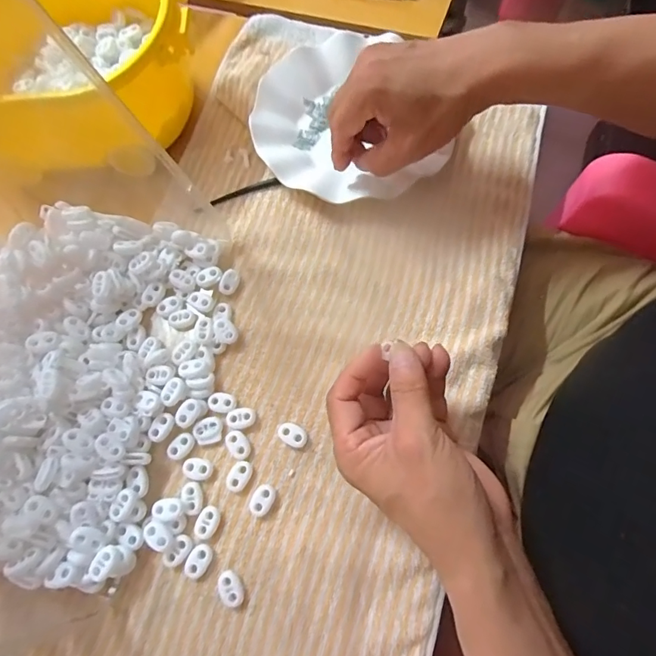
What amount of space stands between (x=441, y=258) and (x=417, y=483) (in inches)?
8.03

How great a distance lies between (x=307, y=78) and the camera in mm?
424

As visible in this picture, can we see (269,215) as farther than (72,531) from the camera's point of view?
Yes

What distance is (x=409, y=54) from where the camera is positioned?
28.9cm

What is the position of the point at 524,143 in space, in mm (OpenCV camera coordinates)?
(168, -159, 376)

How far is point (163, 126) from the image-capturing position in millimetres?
389

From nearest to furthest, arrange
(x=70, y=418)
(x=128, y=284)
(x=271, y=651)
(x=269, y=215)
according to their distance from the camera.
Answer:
(x=271, y=651), (x=70, y=418), (x=128, y=284), (x=269, y=215)

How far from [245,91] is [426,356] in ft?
1.096

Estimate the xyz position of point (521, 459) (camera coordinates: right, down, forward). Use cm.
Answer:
(15.4, 10.4, 34.9)

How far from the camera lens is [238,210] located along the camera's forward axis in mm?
398

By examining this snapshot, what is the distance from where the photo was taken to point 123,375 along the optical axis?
33.1 cm

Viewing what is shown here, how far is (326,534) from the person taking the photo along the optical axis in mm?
307

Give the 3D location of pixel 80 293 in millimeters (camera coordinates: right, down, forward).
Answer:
(-198, -28, 351)

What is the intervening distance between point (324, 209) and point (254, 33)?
23.5 cm

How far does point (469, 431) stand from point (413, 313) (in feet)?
0.327

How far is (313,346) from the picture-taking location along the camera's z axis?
34.9 centimetres

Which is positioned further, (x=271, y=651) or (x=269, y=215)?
(x=269, y=215)

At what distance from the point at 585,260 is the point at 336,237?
225mm

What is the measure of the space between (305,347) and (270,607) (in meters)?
0.182

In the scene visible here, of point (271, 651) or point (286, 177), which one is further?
point (286, 177)

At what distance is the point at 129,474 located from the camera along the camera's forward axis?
320 millimetres

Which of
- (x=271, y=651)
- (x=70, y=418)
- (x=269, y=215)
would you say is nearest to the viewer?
(x=271, y=651)

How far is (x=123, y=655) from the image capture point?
293 mm
